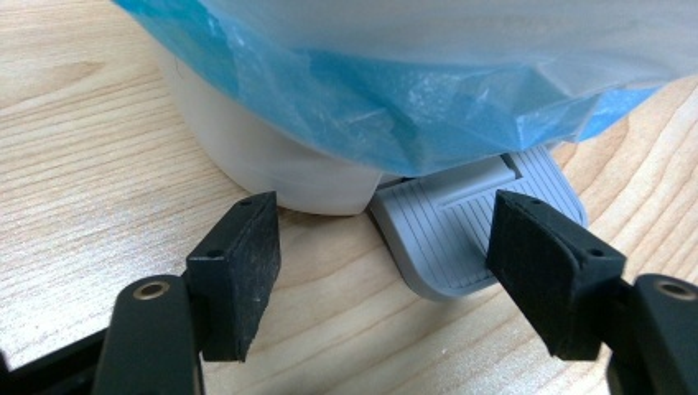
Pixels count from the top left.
range to the spot at <320, 162>: 9.2 centimetres
depth at the spot at <534, 336>: 10.8 centimetres
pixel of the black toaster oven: not in this picture
